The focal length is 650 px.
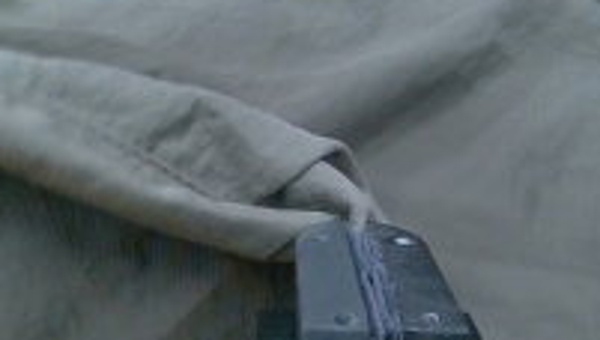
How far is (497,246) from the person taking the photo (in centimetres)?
21.3

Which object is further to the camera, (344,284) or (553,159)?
(553,159)

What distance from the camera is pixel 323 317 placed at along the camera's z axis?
82 mm

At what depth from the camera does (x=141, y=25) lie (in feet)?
0.881

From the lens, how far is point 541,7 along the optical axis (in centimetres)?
27.8

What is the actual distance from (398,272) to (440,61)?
174 millimetres

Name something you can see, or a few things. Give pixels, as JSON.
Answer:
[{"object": "shorts", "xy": [323, 192]}]

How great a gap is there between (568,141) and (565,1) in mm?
76

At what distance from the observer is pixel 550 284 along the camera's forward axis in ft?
0.673

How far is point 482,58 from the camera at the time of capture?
0.856 ft

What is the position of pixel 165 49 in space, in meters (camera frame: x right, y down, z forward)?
(-0.053, -0.047, 0.262)

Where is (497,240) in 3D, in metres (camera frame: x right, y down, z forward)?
(0.065, 0.024, 0.214)

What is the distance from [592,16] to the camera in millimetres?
278

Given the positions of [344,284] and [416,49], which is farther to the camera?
[416,49]

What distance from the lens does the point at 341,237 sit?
0.118 m

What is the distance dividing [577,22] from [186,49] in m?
0.161
